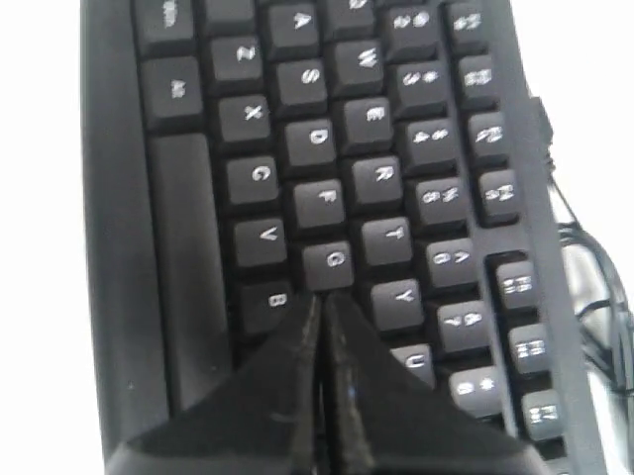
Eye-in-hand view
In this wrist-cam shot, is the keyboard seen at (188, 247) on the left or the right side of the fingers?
left
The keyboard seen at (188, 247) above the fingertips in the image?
yes
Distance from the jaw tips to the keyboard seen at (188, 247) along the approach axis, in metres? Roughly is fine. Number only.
0.03
